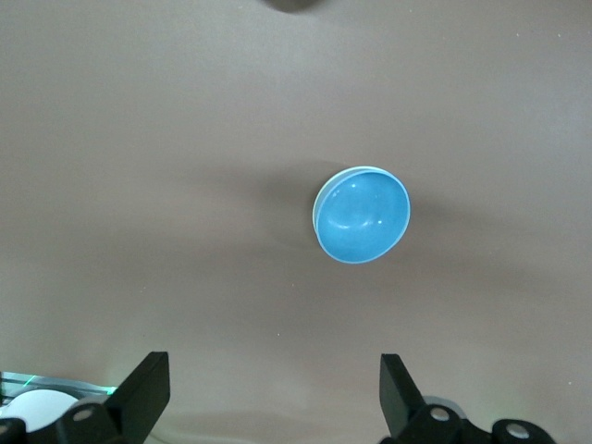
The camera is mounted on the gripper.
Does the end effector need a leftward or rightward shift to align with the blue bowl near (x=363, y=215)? right
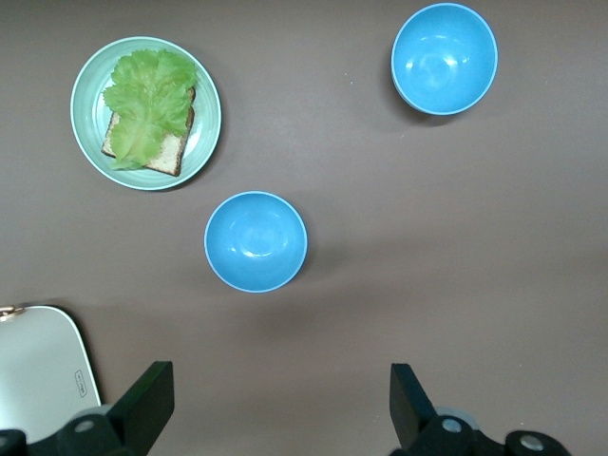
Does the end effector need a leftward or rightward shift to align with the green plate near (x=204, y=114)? left
